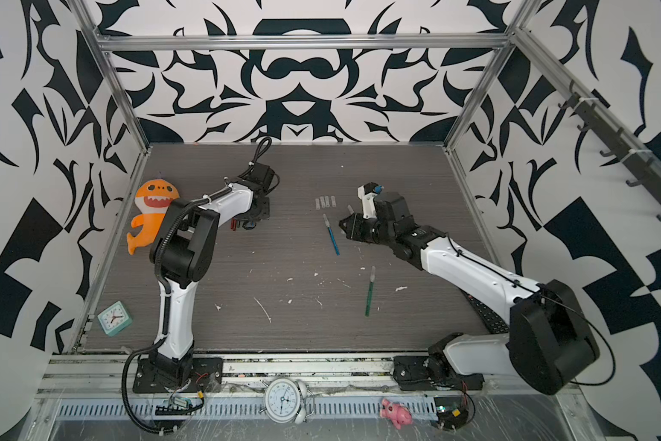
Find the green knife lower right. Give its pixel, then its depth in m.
(372, 277), 0.897 m
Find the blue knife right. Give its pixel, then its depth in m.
(333, 241), 0.976 m
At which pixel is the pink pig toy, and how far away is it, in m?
(396, 412), 0.689 m
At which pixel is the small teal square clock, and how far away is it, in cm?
(115, 319), 81.4 cm
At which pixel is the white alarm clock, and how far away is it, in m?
(285, 398), 0.689 m
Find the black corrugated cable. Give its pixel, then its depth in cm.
(159, 339), 63.4 cm
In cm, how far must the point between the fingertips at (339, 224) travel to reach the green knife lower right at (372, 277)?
18.1
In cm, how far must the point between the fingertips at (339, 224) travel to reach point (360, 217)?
10.7
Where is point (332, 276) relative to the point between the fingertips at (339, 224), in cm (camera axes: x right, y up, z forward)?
-1.4, -15.2, 3.9
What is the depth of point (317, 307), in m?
0.857
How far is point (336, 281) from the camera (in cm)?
90.7
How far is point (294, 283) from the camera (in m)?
0.897
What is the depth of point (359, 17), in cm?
91.0
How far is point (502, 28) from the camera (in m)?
0.928
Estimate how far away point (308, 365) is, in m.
0.775
